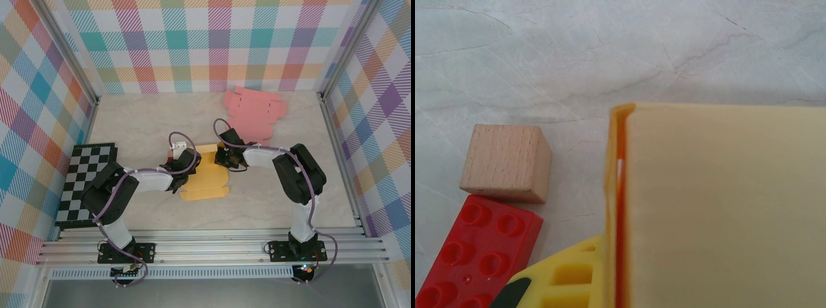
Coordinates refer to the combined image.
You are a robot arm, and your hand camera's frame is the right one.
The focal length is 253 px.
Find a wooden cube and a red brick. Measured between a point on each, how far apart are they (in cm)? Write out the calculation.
Wooden cube: pixel (506, 162), depth ~ 10.6 cm
Red brick: pixel (476, 253), depth ~ 10.0 cm
Gap across the image ~ 3.8 cm
Depth gap = 10.6 - 10.0 = 0.6 cm
Total distance = sqrt(gap across the image**2 + depth gap**2) = sqrt(3.8**2 + 0.6**2) = 3.8 cm
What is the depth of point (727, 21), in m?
0.19
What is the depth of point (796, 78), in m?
0.17
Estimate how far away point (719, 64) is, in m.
0.17
